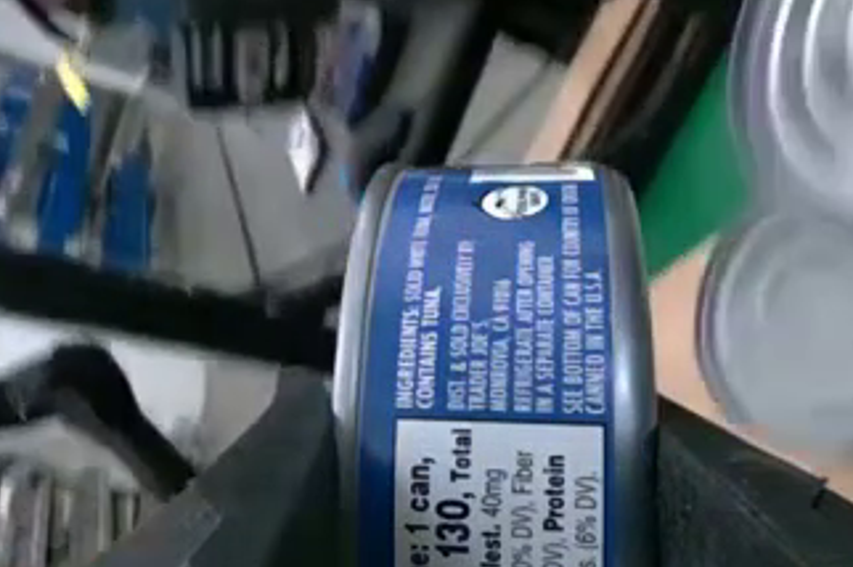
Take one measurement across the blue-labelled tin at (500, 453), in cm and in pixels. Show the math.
True size ≈ 3.3 cm
Opposite edges: (340, 453), (650, 453)
Apparent size = 650 - 340 = 310 px
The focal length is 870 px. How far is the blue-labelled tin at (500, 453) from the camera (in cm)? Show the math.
Depth = focal length * true size / apparent size = 870 * 3.3 / 310 = 9.3 cm
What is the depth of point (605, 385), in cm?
9.0
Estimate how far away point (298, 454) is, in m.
0.084
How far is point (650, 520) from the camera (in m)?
0.090
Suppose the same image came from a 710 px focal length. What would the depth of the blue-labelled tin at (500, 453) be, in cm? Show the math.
Depth = focal length * true size / apparent size = 710 * 3.3 / 310 = 7.6 cm
